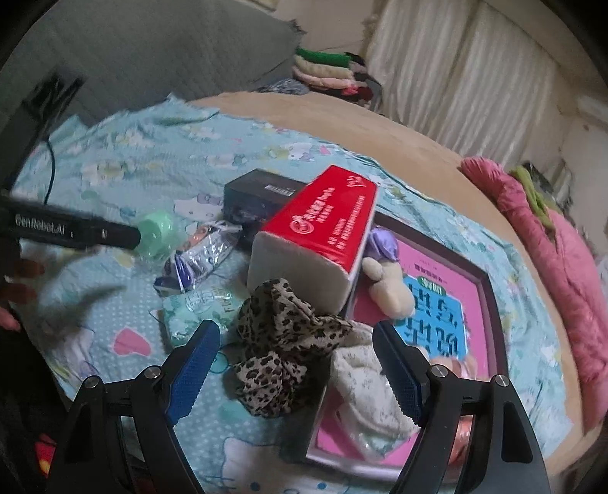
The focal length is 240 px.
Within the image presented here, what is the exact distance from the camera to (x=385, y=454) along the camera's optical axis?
4.25 inches

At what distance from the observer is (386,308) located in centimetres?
19.7

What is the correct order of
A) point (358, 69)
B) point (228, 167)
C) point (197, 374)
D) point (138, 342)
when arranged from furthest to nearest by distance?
point (358, 69) → point (228, 167) → point (138, 342) → point (197, 374)

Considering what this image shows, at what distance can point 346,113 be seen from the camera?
3.542ft

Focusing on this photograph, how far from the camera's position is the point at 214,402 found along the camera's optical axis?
0.442 ft

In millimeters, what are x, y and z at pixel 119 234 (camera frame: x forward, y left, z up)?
(131, 131, 11)

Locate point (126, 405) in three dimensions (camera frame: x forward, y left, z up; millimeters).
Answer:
(50, 62, -54)

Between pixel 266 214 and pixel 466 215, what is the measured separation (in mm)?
570

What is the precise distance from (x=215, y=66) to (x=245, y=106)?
0.358 metres

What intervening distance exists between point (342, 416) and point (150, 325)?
168 mm

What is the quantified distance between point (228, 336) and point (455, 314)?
27.2 centimetres

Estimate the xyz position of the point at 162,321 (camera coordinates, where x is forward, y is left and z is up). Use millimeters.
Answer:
(170, 121, -63)

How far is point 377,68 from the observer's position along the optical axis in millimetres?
1964

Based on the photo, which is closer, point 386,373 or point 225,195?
point 386,373

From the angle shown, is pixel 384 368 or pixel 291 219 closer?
pixel 384 368

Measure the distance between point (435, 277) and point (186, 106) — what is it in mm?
769

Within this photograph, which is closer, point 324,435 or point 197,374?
point 197,374

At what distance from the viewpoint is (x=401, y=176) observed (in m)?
0.567

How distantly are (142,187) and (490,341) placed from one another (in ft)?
1.782

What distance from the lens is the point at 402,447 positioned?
12.9 cm

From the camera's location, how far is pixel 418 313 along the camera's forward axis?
0.241 m

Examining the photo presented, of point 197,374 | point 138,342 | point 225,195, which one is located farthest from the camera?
point 225,195

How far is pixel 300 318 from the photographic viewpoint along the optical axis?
0.136 meters
